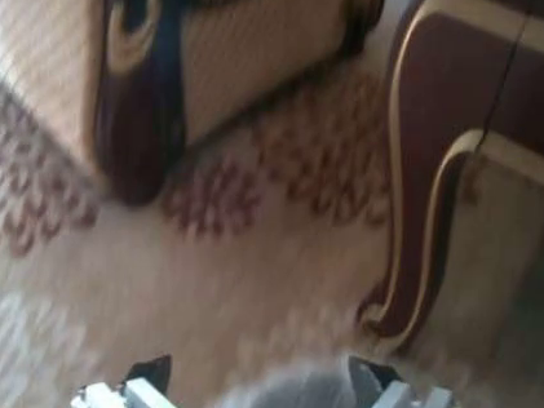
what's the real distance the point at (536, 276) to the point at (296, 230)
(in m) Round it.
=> approx 0.46 m
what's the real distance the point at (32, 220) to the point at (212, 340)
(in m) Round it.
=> approx 0.43 m
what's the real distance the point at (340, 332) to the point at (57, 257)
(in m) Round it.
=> approx 0.52 m
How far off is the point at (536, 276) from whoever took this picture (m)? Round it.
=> It's about 0.83 m away.
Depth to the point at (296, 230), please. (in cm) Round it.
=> 85 cm from the camera.
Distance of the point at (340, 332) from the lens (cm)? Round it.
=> Maybe 70 cm.
